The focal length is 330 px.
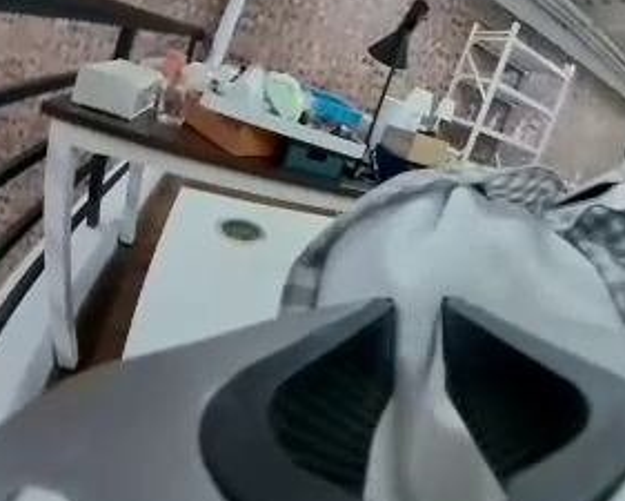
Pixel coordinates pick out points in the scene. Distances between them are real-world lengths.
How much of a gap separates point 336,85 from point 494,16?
1.875m

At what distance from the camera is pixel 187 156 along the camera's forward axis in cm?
71.0

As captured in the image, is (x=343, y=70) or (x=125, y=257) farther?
(x=343, y=70)

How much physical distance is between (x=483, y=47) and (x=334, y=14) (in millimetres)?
1599

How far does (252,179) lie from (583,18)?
3.716m

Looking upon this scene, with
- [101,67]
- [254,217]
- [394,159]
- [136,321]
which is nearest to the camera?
[136,321]

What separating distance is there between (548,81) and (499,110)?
32.55 inches

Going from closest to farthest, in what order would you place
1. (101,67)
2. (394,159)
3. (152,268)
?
(152,268) → (101,67) → (394,159)

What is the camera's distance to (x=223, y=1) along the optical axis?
225.2 cm

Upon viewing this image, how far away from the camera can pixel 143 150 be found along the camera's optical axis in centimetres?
68.9

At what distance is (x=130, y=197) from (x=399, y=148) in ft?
3.876

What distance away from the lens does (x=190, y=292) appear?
1.119 feet

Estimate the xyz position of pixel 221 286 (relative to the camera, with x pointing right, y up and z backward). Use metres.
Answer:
(-0.092, -0.037, -0.364)

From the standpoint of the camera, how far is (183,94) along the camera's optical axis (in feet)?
2.592

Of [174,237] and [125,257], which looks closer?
[174,237]

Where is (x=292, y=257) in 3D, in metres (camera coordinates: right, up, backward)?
(-0.026, -0.009, -0.451)

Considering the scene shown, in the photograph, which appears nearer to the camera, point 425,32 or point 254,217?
point 254,217

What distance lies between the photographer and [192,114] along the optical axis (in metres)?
0.793

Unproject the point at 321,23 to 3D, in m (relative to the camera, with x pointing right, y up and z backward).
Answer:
(-0.015, 1.864, -2.416)

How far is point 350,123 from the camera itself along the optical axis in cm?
103.3

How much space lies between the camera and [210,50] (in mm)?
2438

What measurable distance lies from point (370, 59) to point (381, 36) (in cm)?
23.2

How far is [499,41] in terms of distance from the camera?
2.269 m
